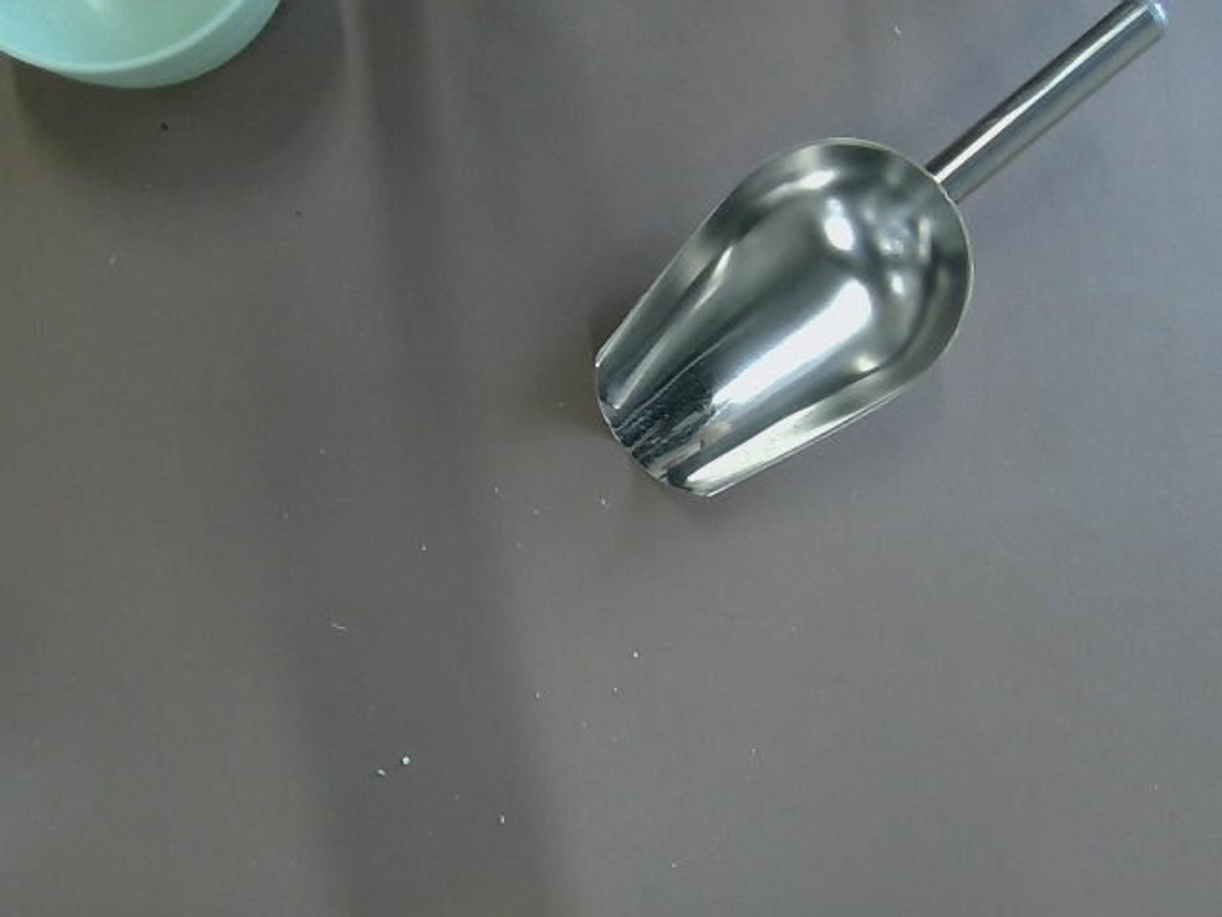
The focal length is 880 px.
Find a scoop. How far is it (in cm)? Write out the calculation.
Location: (821, 287)
Edges: (812, 146), (967, 301)
Size in the image = √((967 - 812)² + (301 - 146)²) = 219 px
True size ≈ 7.9 cm
Depth = focal length · true size / size in the image = 880 · 7.9 / 219 = 31.7 cm
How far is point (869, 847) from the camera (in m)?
0.354
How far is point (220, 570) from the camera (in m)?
0.357
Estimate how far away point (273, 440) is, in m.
0.357
